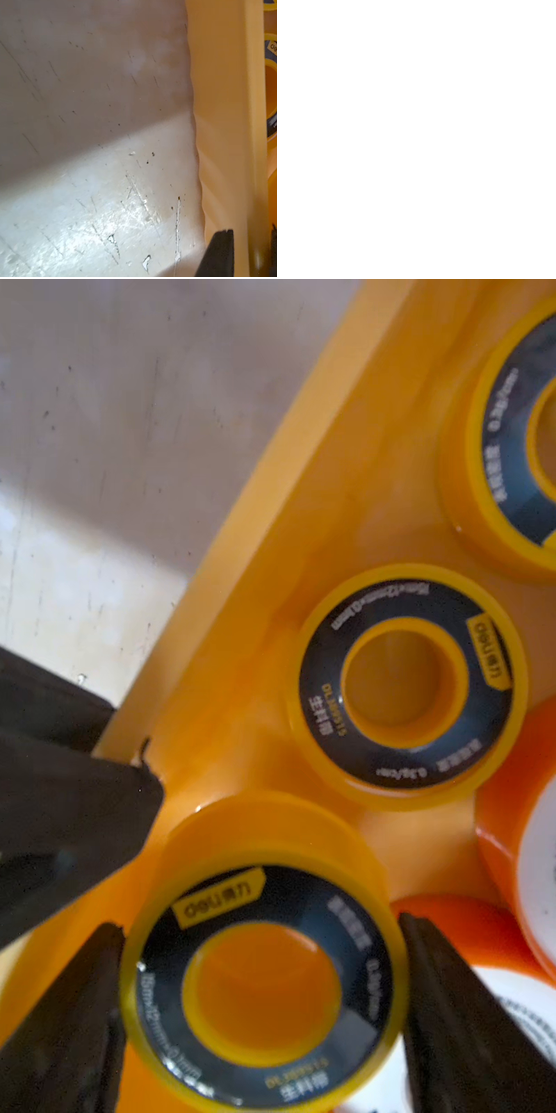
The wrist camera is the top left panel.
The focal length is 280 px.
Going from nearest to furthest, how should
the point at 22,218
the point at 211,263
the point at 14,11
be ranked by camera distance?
the point at 211,263, the point at 14,11, the point at 22,218

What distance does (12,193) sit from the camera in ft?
0.407

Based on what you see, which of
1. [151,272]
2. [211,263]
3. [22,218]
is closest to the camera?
[211,263]

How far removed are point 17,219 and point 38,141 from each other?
0.089ft

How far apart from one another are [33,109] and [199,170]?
70 millimetres

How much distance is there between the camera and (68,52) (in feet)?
0.376

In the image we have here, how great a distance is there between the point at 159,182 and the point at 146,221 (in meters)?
0.017

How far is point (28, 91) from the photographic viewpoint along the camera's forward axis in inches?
4.54

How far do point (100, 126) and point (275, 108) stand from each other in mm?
80

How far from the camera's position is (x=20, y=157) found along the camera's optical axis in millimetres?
121

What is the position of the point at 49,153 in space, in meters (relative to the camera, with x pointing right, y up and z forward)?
(-0.029, -0.004, 0.124)

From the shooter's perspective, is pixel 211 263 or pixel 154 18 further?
pixel 154 18

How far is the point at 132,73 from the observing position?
0.404 ft

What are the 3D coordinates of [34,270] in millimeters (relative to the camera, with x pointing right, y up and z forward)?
(-34, -44, 135)

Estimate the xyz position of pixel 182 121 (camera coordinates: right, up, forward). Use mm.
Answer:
(20, 7, 136)

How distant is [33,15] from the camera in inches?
4.27

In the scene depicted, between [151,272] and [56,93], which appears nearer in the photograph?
[56,93]

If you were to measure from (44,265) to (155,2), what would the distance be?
10.5cm

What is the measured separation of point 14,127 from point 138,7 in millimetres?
59

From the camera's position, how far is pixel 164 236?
0.494 feet

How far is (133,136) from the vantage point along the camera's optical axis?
0.131 m

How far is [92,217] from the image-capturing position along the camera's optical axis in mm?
136
